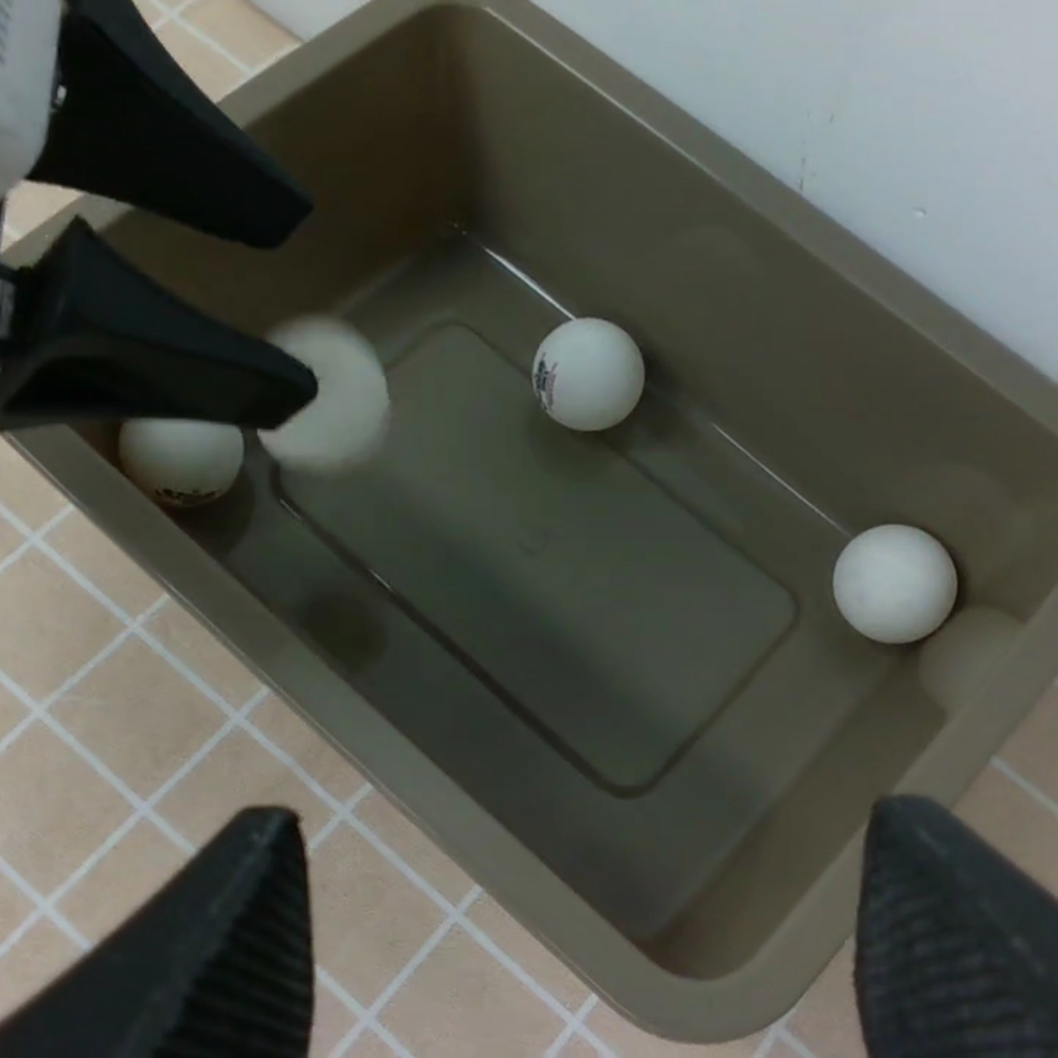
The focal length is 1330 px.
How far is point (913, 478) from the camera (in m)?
0.453
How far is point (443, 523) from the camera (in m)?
0.470
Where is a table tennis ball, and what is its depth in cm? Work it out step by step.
Position in the image: (591, 369)
Edges: (549, 335), (628, 414)
Apparent size = sqrt((628 - 549)^2 + (414 - 335)^2) = 112 px
True size ≈ 3.9 cm
Depth = focal length * true size / apparent size = 1330 * 3.9 / 112 = 46.3 cm
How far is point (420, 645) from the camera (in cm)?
44.9
